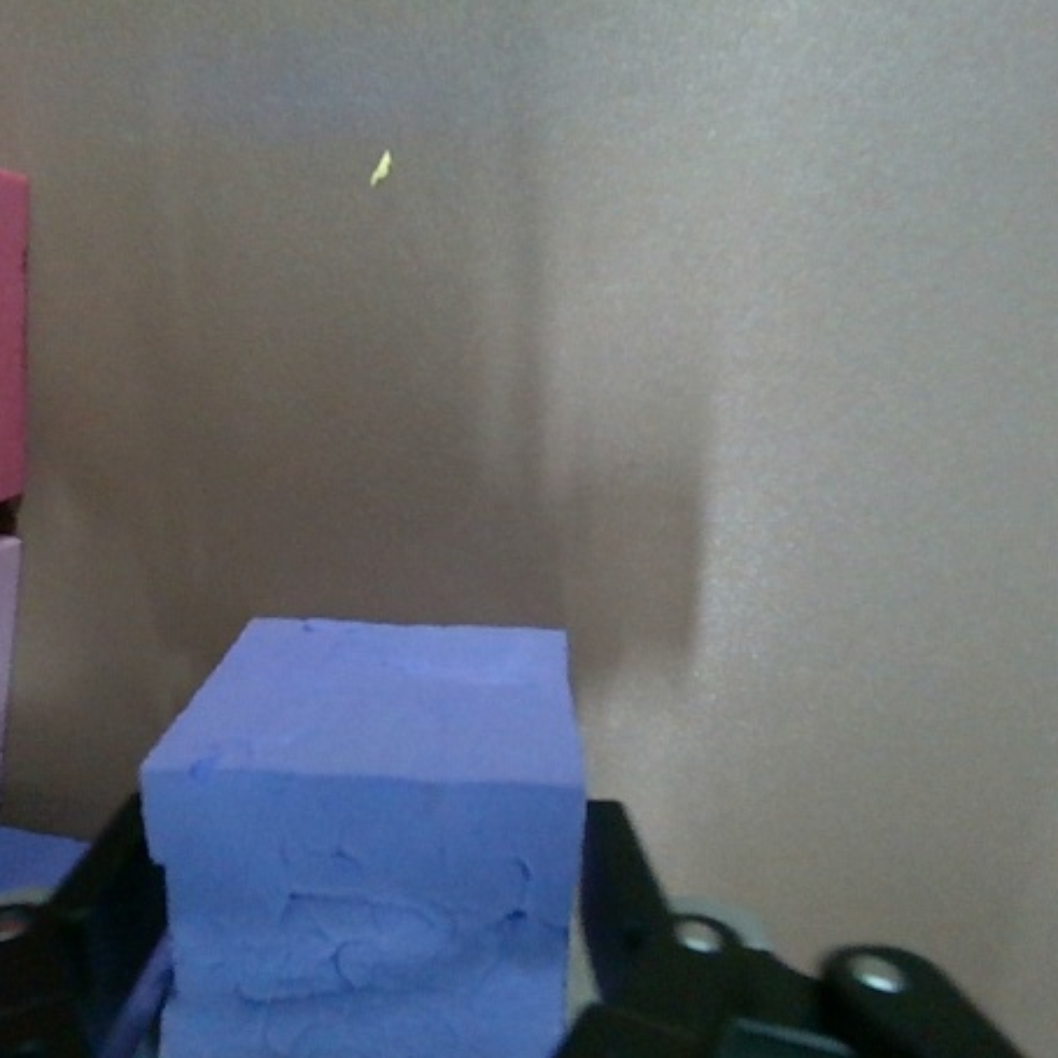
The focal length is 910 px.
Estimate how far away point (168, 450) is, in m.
0.172
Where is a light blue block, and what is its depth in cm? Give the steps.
Location: (362, 798)
Edges: (150, 845), (579, 845)
Size in the image = 579 - 150 = 429 px
Physical size: about 5.9 cm
Depth = focal length * physical size / size in the image = 910 * 5.9 / 429 = 12.5 cm
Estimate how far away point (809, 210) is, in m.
0.152
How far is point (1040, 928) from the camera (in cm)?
17.7
